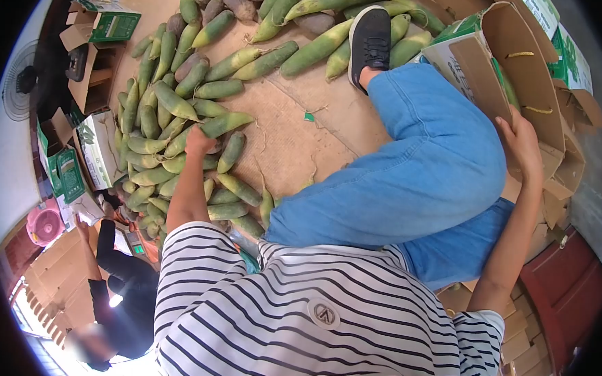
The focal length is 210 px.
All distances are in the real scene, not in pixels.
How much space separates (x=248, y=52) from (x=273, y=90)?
0.14 meters

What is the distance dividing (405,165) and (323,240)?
0.17 m

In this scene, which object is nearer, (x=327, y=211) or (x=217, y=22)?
(x=327, y=211)

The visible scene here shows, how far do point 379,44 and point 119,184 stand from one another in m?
1.31

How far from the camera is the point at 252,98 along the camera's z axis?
23.99 inches

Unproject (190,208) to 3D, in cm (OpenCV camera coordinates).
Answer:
(-18.5, 3.6, 31.8)

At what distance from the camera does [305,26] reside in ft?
1.44

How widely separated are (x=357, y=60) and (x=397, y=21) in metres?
0.19

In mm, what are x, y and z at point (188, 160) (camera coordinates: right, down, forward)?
(-242, -57, 404)

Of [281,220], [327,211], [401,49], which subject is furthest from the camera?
[401,49]

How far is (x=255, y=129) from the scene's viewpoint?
647 mm

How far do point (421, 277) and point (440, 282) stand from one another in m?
0.05

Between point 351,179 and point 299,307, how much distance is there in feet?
0.61

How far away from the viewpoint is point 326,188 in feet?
1.06

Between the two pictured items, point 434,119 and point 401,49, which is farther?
point 401,49

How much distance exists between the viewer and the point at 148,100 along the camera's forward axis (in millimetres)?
536

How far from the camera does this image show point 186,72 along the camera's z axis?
1.748 ft

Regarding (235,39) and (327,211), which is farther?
(235,39)

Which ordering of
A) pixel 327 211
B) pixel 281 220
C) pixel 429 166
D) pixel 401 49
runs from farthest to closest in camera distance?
pixel 401 49 → pixel 281 220 → pixel 327 211 → pixel 429 166

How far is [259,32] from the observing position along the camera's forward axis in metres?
0.47

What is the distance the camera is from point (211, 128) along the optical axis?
22.58 inches

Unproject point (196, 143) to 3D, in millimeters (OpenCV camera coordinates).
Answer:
(-249, -104, 449)

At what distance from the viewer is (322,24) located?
425mm
